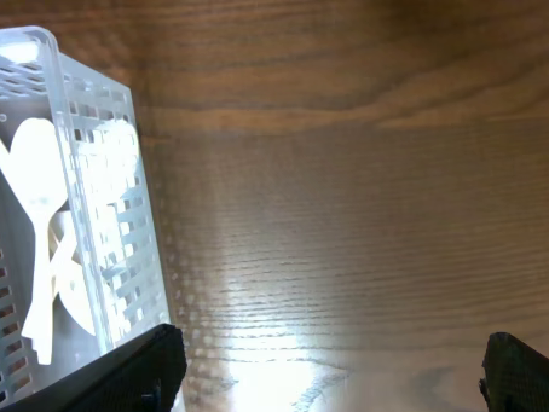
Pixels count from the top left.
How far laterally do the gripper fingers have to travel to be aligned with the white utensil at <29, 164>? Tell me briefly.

19.7 centimeters to the left or so.

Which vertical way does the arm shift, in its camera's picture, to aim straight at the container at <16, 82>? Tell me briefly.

Up, as the camera sees it.

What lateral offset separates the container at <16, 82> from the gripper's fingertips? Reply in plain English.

18.4 centimeters to the left to line up with the container at <16, 82>.

